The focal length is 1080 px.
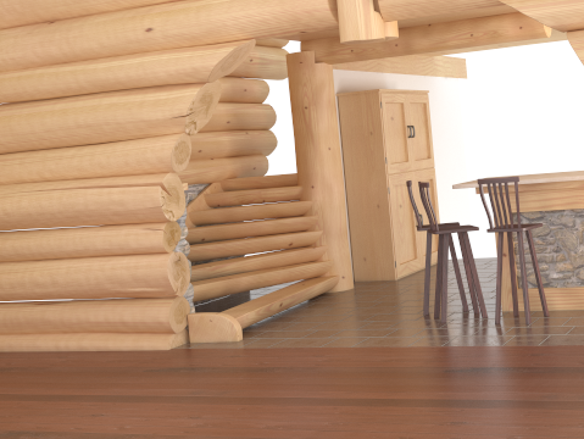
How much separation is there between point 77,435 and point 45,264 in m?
3.84

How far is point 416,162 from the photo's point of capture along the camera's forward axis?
14.4 meters

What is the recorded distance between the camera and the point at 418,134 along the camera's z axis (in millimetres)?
14689

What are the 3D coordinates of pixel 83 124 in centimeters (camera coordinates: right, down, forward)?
(-199, -91, 1045)

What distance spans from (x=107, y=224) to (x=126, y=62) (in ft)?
5.18

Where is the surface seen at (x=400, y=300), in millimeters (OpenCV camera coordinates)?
(1183, 879, 11791)

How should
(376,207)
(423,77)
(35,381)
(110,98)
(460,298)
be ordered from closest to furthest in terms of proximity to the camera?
(35,381) < (110,98) < (460,298) < (376,207) < (423,77)

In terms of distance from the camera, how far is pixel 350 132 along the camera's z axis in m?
13.7

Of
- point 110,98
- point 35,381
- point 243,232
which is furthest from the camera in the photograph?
point 243,232

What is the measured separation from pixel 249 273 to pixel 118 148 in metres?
2.34

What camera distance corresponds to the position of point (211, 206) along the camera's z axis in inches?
523

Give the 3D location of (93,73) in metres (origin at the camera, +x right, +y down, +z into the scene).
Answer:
(-1.88, -1.38, 10.30)

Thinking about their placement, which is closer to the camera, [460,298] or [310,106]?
[460,298]

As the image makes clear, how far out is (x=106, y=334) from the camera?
34.5 ft

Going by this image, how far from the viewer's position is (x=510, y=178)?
373 inches

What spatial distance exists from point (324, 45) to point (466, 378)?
19.9 ft

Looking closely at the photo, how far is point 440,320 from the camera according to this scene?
10274 millimetres

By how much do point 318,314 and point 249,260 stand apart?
1185mm

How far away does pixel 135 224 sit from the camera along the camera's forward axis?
1035 cm

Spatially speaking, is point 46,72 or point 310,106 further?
point 310,106

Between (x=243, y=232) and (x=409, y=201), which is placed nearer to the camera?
(x=243, y=232)

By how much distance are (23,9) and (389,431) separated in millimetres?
6154

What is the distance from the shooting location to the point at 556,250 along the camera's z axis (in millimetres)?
10183
